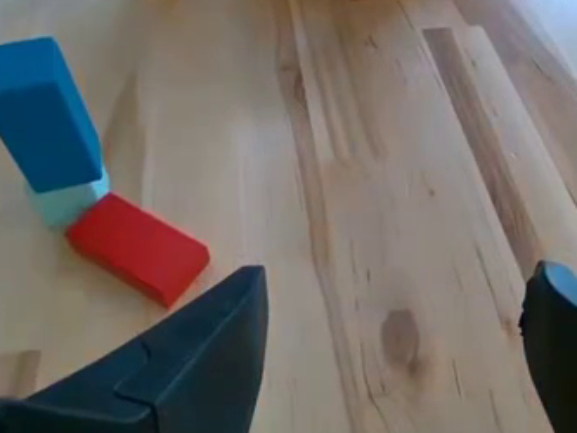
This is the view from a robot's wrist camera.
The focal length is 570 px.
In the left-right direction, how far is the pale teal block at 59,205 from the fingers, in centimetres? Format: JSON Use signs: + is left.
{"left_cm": 15}

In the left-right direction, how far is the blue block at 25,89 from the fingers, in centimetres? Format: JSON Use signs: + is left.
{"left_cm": 13}

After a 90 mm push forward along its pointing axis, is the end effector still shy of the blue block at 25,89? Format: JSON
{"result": true}

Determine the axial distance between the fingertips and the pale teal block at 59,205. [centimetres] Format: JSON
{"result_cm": 15}

